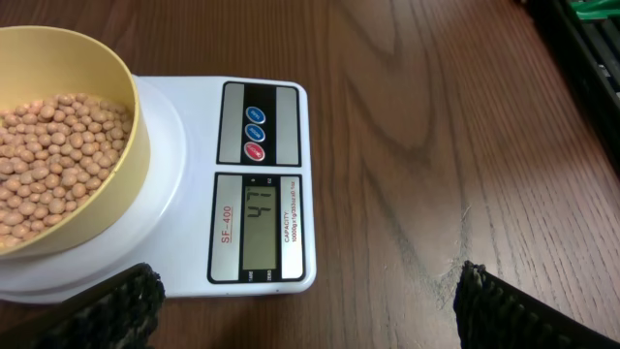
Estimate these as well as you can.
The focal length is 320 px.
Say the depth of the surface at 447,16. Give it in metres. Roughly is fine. Its depth is about 0.31 metres.
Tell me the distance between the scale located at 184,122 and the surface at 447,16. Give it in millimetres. Approximately 270 millimetres.
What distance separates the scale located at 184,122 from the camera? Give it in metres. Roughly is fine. Around 0.21 metres.
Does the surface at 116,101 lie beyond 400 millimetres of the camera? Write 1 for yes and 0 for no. 0
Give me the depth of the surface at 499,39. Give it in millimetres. Looks like 302 millimetres.
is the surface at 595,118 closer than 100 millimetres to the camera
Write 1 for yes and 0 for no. 0
